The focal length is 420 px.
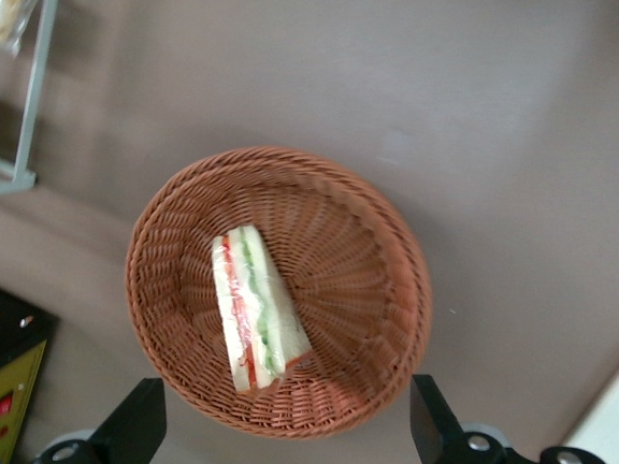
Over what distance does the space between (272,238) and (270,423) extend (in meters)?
0.192

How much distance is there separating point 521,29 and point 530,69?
0.035 m

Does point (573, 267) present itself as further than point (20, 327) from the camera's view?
No

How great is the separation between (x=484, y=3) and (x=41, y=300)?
56.8 cm

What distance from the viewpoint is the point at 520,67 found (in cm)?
36.5

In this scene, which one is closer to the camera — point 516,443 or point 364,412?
point 364,412

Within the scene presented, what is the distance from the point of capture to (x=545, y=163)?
38.1 cm

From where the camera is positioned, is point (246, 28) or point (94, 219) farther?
point (94, 219)

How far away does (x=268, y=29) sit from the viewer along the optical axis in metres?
0.390

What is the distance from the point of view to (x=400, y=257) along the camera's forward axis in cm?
36.8

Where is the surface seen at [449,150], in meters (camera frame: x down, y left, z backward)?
(-0.077, -0.133, -0.391)

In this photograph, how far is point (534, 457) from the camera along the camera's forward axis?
45.2 cm

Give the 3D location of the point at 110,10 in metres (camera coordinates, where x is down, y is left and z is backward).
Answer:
(-0.218, 0.195, -0.408)

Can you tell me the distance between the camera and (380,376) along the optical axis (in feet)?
1.327

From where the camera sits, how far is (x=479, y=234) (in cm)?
40.5

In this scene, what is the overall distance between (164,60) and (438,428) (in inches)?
16.34

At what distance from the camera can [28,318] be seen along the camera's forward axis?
0.484 m
